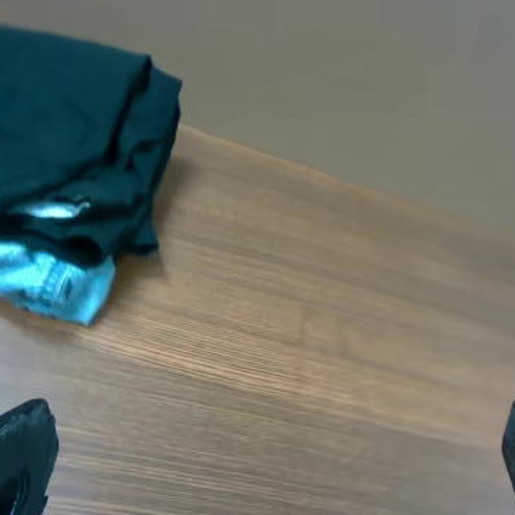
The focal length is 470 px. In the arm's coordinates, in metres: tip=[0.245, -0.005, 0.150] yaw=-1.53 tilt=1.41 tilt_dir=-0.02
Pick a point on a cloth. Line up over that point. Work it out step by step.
Cloth: pixel (46, 285)
Spot straight below the gripper: below the image
Error right in the image ≈ -0.102 m
Error up in the image ≈ 0.154 m
Image right, in the arm's axes = (cos(yaw), sin(yaw)) = (cos(-1.53), sin(-1.53)) = (0.041, -0.999)
Image up, in the arm's axes = (-sin(yaw), cos(yaw)) = (0.999, 0.041)
Move = error right · image right + error up · image up = -0.102 · (0.041, -0.999) + 0.154 · (0.999, 0.041) = (0.150, 0.108) m
Goal = tip + move = (0.245, -0.005) + (0.150, 0.108) = (0.395, 0.103) m
Distance to move = √(0.150² + 0.108²) = 0.185 m
Lined up already (within 0.02 m)? 0.185 ≥ 0.02, so no
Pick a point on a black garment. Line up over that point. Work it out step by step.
Black garment: pixel (7, 115)
Spot straight below the gripper: below the image
Error right in the image ≈ -0.191 m
Error up in the image ≈ 0.299 m
Image right, in the arm's axes = (cos(yaw), sin(yaw)) = (cos(-1.53), sin(-1.53)) = (0.041, -0.999)
Image up, in the arm's axes = (-sin(yaw), cos(yaw)) = (0.999, 0.041)
Move = error right · image right + error up · image up = -0.191 · (0.041, -0.999) + 0.299 · (0.999, 0.041) = (0.291, 0.203) m
Goal = tip + move = (0.245, -0.005) + (0.291, 0.203) = (0.536, 0.198) m
Distance to move = √(0.291² + 0.203²) = 0.355 m
Lined up already (within 0.02 m)? 0.355 ≥ 0.02, so no
